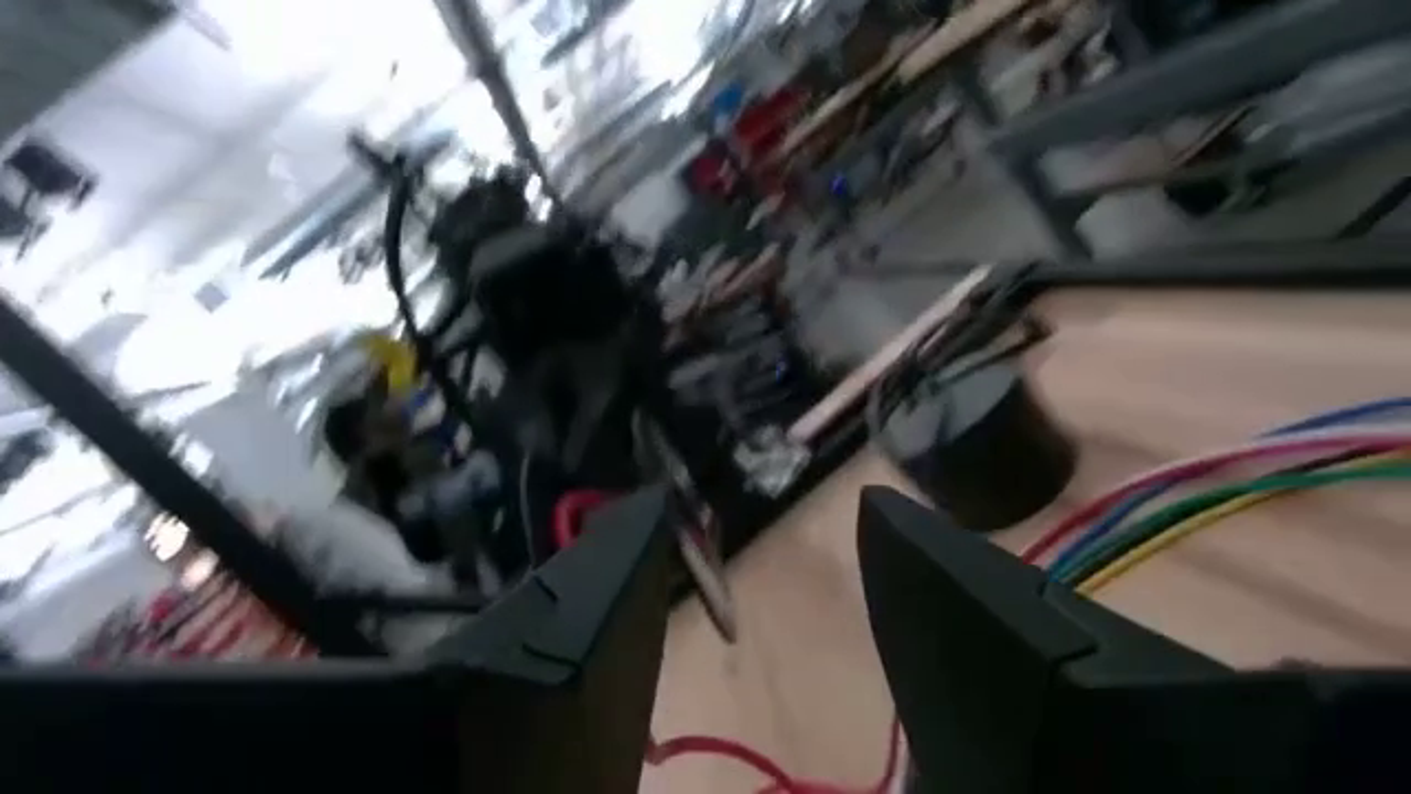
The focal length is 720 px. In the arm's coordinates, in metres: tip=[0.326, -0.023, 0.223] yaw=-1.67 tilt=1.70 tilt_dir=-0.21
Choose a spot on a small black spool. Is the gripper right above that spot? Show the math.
Small black spool: pixel (973, 440)
Where the gripper would land: below the image
Gap right in the image ≈ 0.071 m
Gap up in the image ≈ 0.313 m
Image right, in the arm's axes = (cos(yaw), sin(yaw)) = (cos(-1.67), sin(-1.67)) = (-0.099, -0.995)
Image up, in the arm's axes = (-sin(yaw), cos(yaw)) = (0.995, -0.099)
Move = gap right × image right + gap up × image up = 0.071 × (-0.099, -0.995) + 0.313 × (0.995, -0.099) = (0.304, -0.102) m
New position = tip + move = (0.326, -0.023) + (0.304, -0.102) = (0.630, -0.125) m
Length of the move = √(0.304² + (-0.102)²) = 0.321 m
Lined up (within 0.02 m)? 0.321 ≥ 0.02, so no
